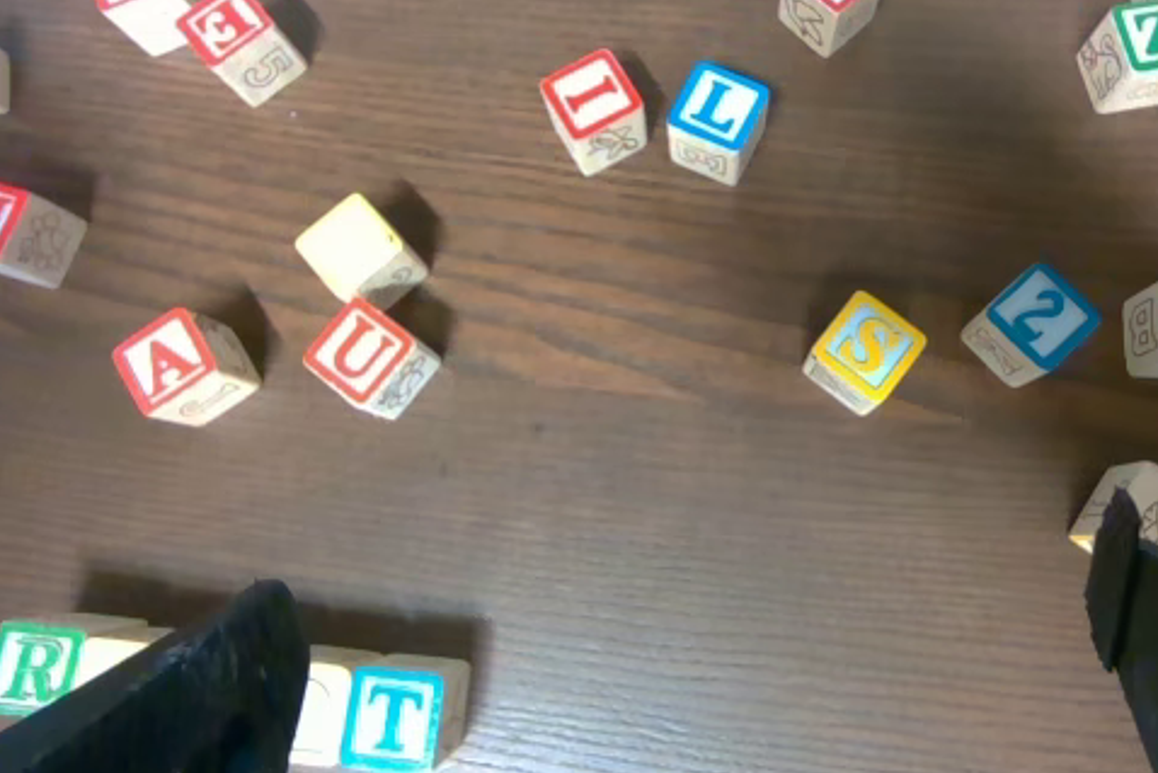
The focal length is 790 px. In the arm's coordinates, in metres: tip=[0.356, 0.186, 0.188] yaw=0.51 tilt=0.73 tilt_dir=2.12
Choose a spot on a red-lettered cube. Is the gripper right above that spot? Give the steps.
Red-lettered cube: at (3, 228)
Going straight down, the gripper lands at: (701, 604)
Offset right in the picture ~ -0.260 m
Offset up in the picture ~ 0.131 m
Picture right, in the arm's axes = (cos(yaw), sin(yaw)) = (cos(0.51), sin(0.51)) = (0.873, 0.488)
Picture up, in the arm's axes = (-sin(yaw), cos(yaw)) = (-0.488, 0.873)
Move = offset right * picture right + offset up * picture up = -0.260 * (0.873, 0.488) + 0.131 * (-0.488, 0.873) = (-0.291, -0.013) m
New position = tip + move = (0.356, 0.186) + (-0.291, -0.013) = (0.065, 0.173) m
Length of the move = sqrt((-0.291)**2 + (-0.013)**2) = 0.291 m
Lined up (within 0.02 m)? 0.291 >= 0.02, so no
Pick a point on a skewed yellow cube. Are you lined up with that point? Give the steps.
Skewed yellow cube: at (866, 352)
Going straight down, the gripper lands at: (701, 604)
Offset right in the picture ~ 0.057 m
Offset up in the picture ~ 0.083 m
Picture right, in the arm's axes = (cos(yaw), sin(yaw)) = (cos(0.51), sin(0.51)) = (0.873, 0.488)
Picture up, in the arm's axes = (-sin(yaw), cos(yaw)) = (-0.488, 0.873)
Move = offset right * picture right + offset up * picture up = 0.057 * (0.873, 0.488) + 0.083 * (-0.488, 0.873) = (0.009, 0.100) m
New position = tip + move = (0.356, 0.186) + (0.009, 0.100) = (0.365, 0.286) m
Length of the move = sqrt(0.009**2 + 0.100**2) = 0.100 m
Lined up (within 0.02 m)? 0.100 >= 0.02, so no
